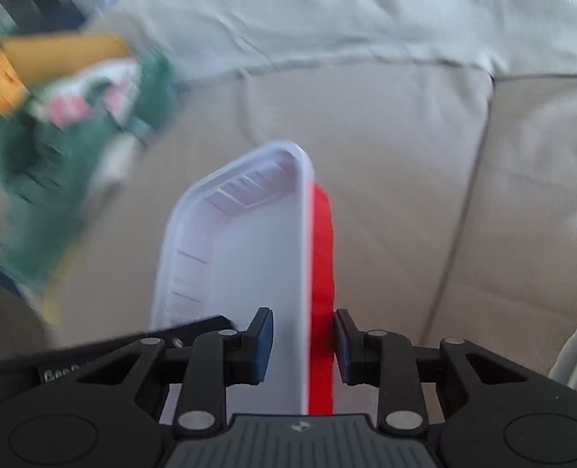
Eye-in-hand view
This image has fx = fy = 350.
For this image, determine the depth of the surface at [23, 40]. Give it in centimetres.
Answer: 65.1 cm.
please estimate depth for the spot located at [415, 199]
Give it in centimetres.
Answer: 31.2 cm.
In this picture, how far from the camera is the surface at [29, 184], in centimetres?
Answer: 57.4 cm.
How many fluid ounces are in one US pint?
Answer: 16 fluid ounces
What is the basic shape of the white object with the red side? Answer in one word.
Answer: Rectangular
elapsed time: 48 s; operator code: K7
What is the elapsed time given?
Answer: 48 seconds
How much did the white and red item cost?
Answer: The photo can't tell me what it cost.
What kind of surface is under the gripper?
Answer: It is a beige, padded-looking surface with a seam running across it.
i need the depth for the green floral cloth located at [60, 180]
Give it in centimetres.
Answer: 57.2 cm.
